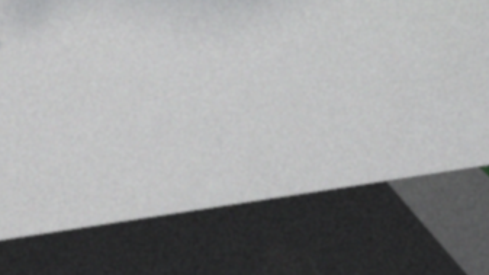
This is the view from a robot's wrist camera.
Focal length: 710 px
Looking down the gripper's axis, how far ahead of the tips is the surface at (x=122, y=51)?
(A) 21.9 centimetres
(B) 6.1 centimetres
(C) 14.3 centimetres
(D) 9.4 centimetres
(D) 9.4 centimetres
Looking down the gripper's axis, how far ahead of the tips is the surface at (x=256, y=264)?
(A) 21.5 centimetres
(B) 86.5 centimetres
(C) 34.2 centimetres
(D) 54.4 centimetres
(C) 34.2 centimetres
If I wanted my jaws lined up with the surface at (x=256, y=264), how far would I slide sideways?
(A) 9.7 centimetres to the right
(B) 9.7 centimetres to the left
(A) 9.7 centimetres to the right
